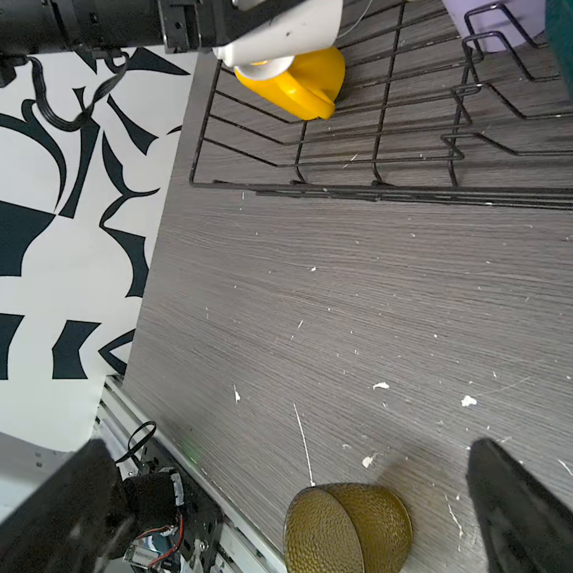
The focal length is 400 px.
Q1. The white mug at pixel <321, 22> closer than 200 millimetres to the fingertips? True or false?
A1. False.

